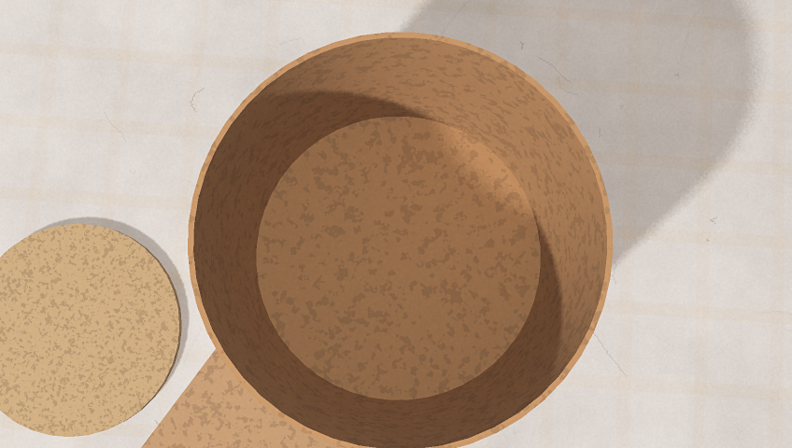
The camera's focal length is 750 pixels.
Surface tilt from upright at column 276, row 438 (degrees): 81
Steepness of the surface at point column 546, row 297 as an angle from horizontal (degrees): 85
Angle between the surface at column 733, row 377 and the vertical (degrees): 90
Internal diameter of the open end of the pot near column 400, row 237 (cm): 14
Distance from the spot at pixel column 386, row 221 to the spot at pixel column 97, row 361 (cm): 15
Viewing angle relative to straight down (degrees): 6
